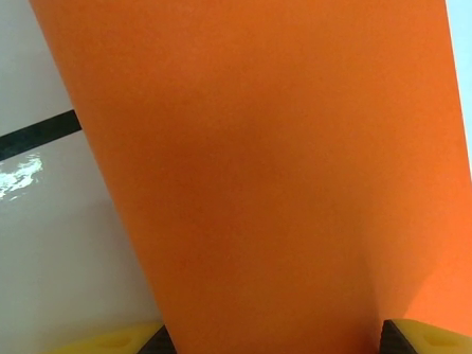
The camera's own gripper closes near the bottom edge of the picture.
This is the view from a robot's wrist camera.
Q: Robot, how far forward along the approach axis is the orange sheet at (x=259, y=78) from your fingertips?
A: 1.5 cm
Q: What is the lateral distance, with direction, from the gripper tips to the orange sheet at (x=259, y=78)?
A: 0.4 cm to the left
Q: What vertical offset, in the gripper frame, lies between the orange sheet at (x=259, y=78) and the gripper's approach axis?
A: 5.4 cm up
